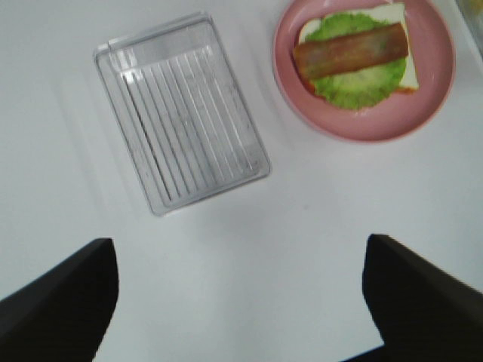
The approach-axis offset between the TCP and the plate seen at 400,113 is 32.9 centimeters.
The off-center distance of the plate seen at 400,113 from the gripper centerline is 19.3 centimeters to the right.
